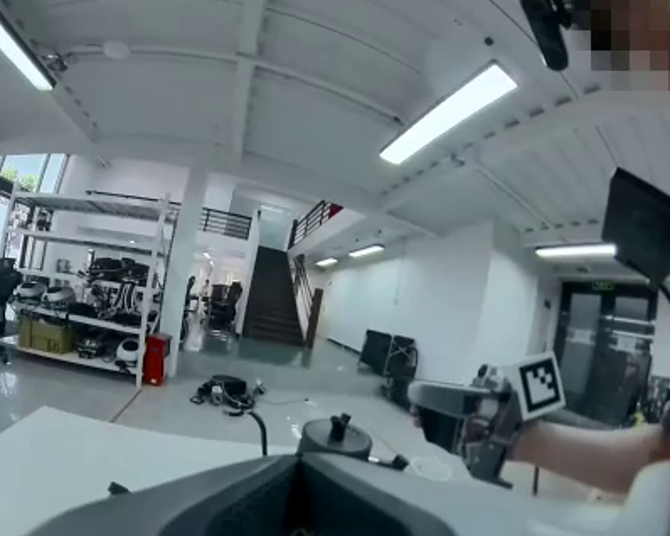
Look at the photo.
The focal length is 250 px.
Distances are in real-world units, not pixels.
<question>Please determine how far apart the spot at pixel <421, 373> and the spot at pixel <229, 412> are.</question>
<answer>It's about 288 centimeters.</answer>
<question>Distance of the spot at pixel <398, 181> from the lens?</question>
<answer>319 centimeters or so.</answer>
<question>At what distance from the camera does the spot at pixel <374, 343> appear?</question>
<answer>Roughly 405 centimeters.</answer>
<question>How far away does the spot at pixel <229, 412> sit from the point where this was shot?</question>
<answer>The spot at pixel <229, 412> sits about 186 centimeters away.</answer>
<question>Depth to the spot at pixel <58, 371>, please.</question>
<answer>About 150 centimeters from the camera.</answer>
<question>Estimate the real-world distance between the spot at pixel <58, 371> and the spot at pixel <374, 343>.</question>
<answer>Best guess: 430 centimeters.</answer>
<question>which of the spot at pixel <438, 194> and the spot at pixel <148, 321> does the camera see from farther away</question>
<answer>The spot at pixel <438, 194> is more distant.</answer>
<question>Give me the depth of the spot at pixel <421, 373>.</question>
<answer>359 centimeters.</answer>
